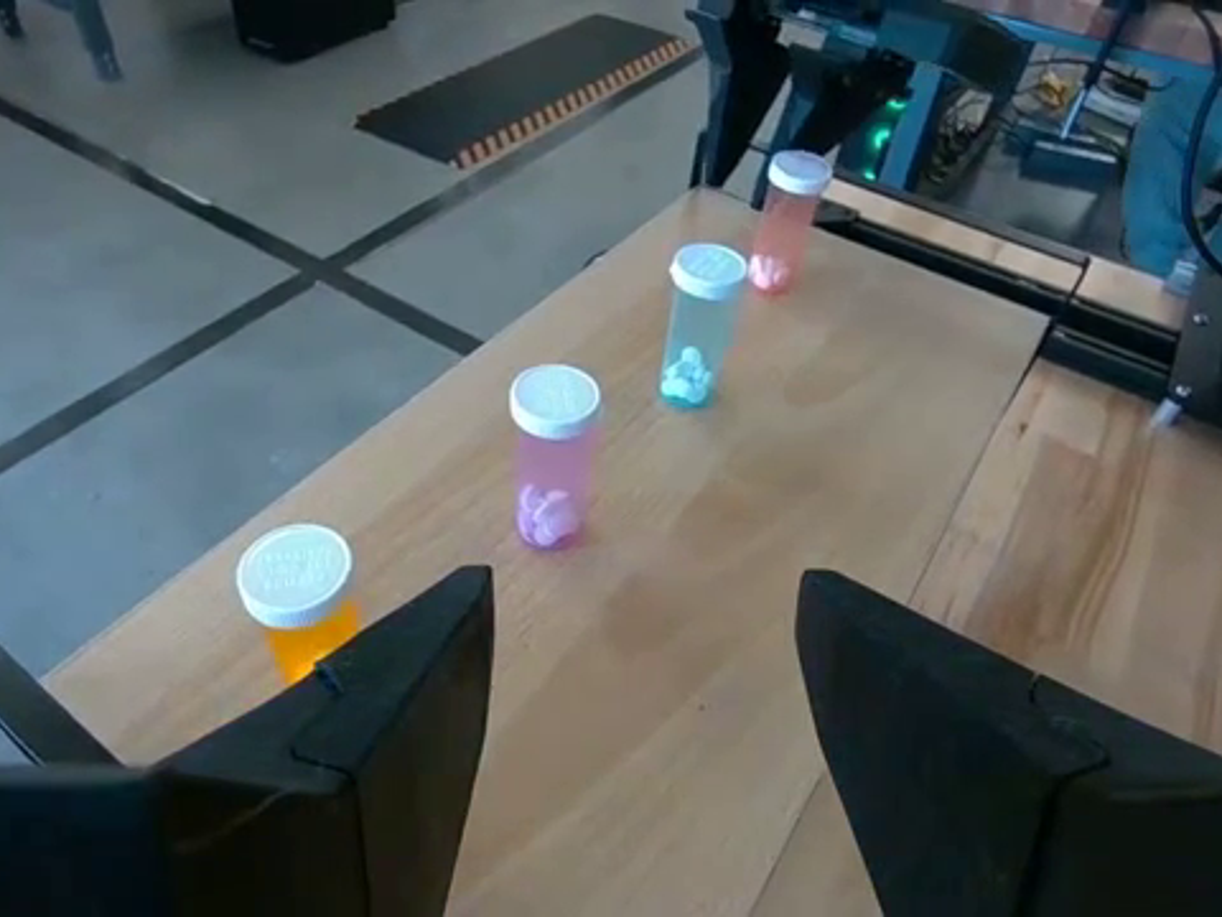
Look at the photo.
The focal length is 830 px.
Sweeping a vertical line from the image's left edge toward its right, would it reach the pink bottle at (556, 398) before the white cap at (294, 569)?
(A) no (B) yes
A
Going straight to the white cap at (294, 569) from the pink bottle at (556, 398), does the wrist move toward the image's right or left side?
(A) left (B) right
A
